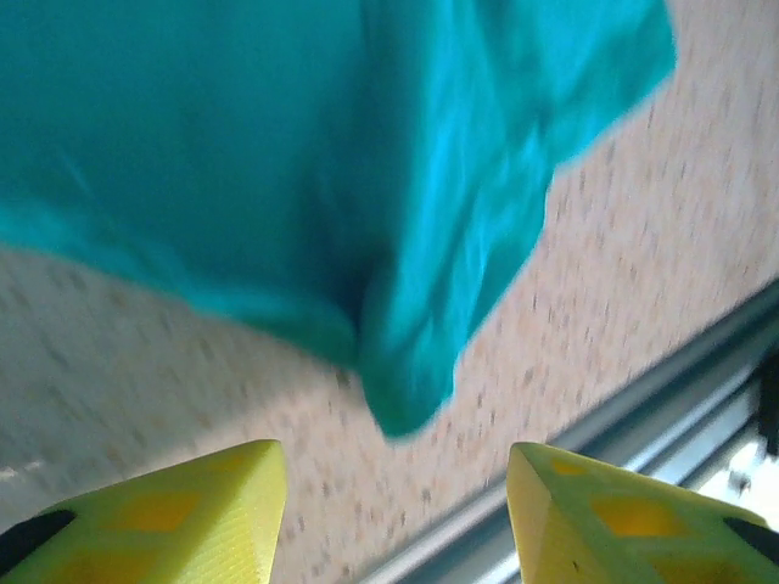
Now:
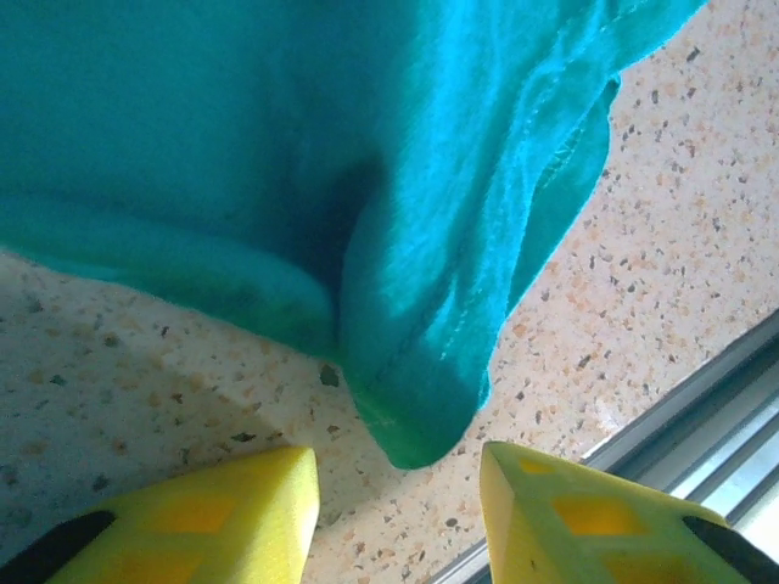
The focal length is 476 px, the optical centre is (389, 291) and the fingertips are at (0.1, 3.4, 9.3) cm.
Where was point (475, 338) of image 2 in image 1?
[445, 357]
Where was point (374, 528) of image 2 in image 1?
[369, 494]
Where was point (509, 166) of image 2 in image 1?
[473, 242]
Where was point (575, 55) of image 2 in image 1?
[518, 165]
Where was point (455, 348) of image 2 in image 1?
[432, 364]
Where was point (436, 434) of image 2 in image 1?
[418, 420]
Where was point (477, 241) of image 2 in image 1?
[447, 291]
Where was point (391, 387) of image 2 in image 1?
[391, 389]
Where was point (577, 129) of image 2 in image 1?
[520, 215]
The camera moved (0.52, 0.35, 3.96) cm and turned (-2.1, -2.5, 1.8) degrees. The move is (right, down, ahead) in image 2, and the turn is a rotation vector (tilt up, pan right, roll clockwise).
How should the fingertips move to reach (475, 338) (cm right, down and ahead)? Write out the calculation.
Same point in image 1: (445, 357)
Lens distortion: small
Without the rotation = (445, 357) rotated by (2.1, 2.5, -1.8) degrees = (468, 338)
Parallax in x = 468 − 475 = -7 px, too small to triangulate
Depth ≈ 8.5 cm
Right of the camera = (x − centre x) × depth ÷ focal length = (475 − 389) × 8.5 ÷ 476 = 1.5 cm
Down from the camera = (y − centre y) × depth ÷ focal length = (338 − 291) × 8.5 ÷ 476 = 0.8 cm
Offset = (right, down, depth) − fingertips = (1.5, 0.8, 8.5) − (0.1, 3.4, 9.3) = (1.4, -2.6, -0.8) cm
Between the fingers? no
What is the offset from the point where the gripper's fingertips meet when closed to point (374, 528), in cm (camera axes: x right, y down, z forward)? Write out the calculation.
Same point in image 1: (369, 494)
Lens distortion: small
Without the rotation = (369, 494) rotated by (2.1, 2.5, -1.8) degrees = (396, 474)
Parallax in y = 474 − 528 = -54 px
Pixels from centre = 474 − 291 = 183 px
Depth = (focal length × move down − pixels from centre × move ahead) ÷ parallax = (476 × 0.35 − 183 × 3.96) ÷ (-54) = (166.6 − 724.68) ÷ (-54) = -558.08 ÷ (-54) = 10.3 cm
Right of the camera = (x − centre x) × depth ÷ focal length = (374 − 389) × 10.3 ÷ 476 = -0.3 cm
Down from the camera = (y − centre y) × depth ÷ focal length = (528 − 291) × 10.3 ÷ 476 = 5.1 cm
Offset = (right, down, depth) − fingertips = (-0.3, 5.1, 10.3) − (0.1, 3.4, 9.3) = (-0.4, 1.7, 1.0) cm
Between the fingers? no
